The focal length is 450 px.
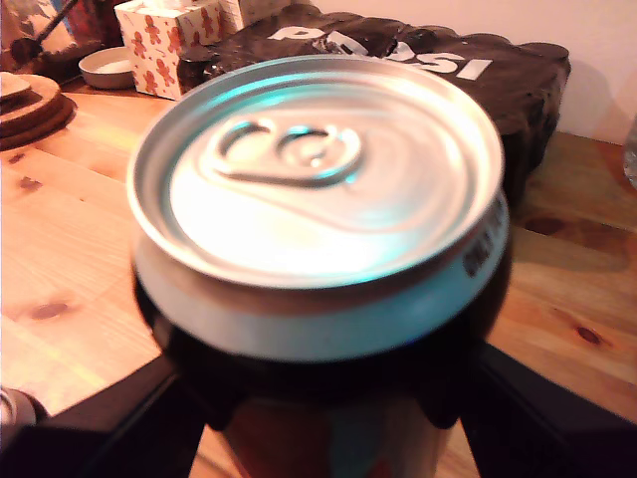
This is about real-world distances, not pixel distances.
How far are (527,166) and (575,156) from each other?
0.204 meters

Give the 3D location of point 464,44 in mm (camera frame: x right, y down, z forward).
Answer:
(159, -225, 517)

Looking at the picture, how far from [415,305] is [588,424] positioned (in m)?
0.039

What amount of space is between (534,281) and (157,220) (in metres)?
0.386

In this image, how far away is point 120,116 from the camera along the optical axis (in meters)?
0.655

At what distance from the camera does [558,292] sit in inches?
15.26

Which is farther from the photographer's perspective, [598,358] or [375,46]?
[375,46]

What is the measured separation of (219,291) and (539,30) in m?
0.607

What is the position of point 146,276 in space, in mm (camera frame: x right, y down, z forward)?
(-31, 6, 78)

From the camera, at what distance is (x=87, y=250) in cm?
43.6

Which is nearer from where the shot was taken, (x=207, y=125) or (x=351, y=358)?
(x=351, y=358)

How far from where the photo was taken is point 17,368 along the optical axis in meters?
0.337

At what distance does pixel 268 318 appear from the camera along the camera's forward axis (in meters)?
0.066

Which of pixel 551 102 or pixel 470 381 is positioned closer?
pixel 470 381

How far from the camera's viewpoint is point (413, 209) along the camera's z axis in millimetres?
77

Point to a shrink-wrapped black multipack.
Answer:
(399, 56)

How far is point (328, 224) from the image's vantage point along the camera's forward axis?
0.075 m

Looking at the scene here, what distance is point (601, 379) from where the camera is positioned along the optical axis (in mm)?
325
